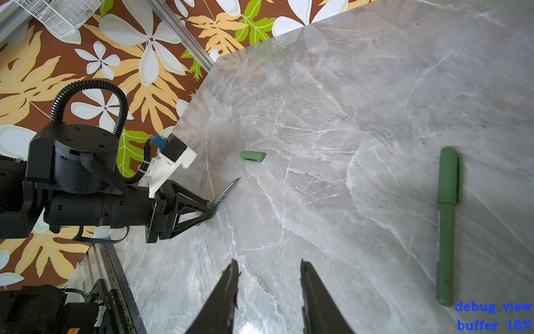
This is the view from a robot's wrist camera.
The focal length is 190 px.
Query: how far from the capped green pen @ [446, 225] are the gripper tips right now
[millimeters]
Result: about 179 mm
